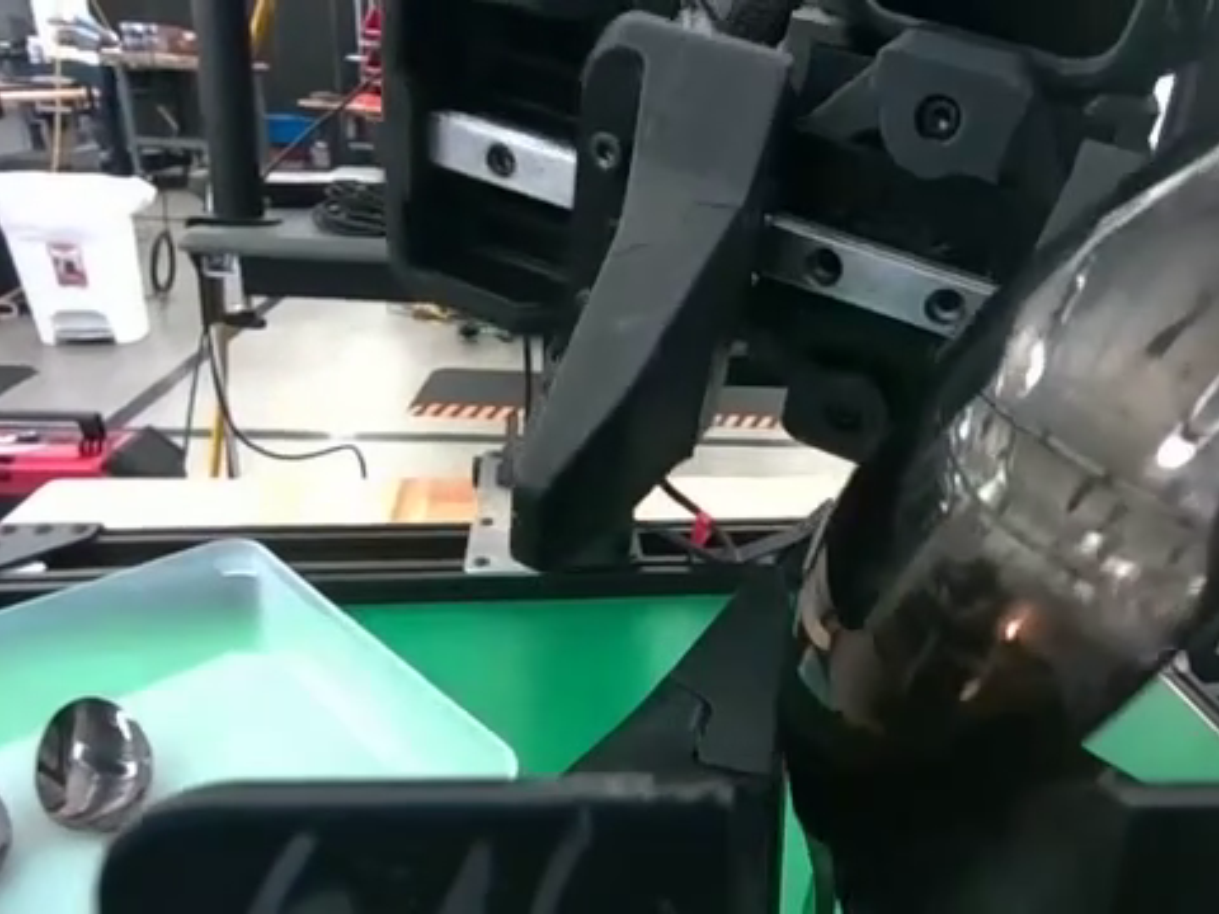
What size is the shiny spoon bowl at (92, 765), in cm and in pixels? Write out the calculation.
True size ≈ 6.0 cm
Edges: (95, 699), (95, 831)
Size in the image = 831 - 699 = 132 px
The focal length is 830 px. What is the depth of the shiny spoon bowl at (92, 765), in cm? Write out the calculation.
Distance = focal length · true size / size in the image = 830 · 6.0 / 132 = 37.7 cm
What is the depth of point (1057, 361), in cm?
6.3
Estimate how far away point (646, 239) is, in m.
0.100
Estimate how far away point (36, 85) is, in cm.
368.4
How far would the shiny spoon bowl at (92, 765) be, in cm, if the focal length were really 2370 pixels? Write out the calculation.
Distance = focal length · true size / size in the image = 2370 · 6.0 / 132 = 107.7 cm
